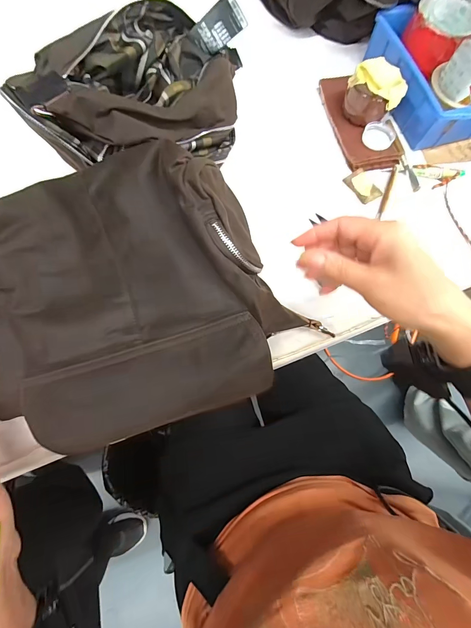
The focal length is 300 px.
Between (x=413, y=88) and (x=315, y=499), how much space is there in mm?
523

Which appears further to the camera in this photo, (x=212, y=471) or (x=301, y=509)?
(x=212, y=471)

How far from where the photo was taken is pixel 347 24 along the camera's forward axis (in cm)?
43.5

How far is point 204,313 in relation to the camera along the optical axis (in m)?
0.290

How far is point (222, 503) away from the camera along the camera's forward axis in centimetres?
42.3

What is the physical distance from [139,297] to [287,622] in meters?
0.280

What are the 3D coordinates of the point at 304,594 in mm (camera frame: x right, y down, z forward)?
(50, 204, 214)

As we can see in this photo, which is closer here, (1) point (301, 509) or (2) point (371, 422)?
(1) point (301, 509)

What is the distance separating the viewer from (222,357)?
0.280 metres

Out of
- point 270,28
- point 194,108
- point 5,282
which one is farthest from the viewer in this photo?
point 270,28

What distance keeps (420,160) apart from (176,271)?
37.4cm

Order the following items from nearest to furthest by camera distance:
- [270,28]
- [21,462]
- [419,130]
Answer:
[21,462] → [419,130] → [270,28]

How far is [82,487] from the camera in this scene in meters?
0.616

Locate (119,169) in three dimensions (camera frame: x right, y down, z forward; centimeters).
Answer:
(-11.0, -13.7, 28.1)

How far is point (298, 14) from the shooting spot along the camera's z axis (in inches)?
16.89

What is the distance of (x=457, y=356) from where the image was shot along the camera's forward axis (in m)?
0.236

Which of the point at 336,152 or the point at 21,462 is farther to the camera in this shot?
the point at 336,152

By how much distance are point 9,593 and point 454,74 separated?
2.226ft

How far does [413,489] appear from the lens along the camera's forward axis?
40.8 centimetres

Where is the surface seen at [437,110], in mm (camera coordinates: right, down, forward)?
(243, -245, 355)

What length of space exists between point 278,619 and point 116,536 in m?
0.874

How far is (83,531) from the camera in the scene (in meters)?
0.573

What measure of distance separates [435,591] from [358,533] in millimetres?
78
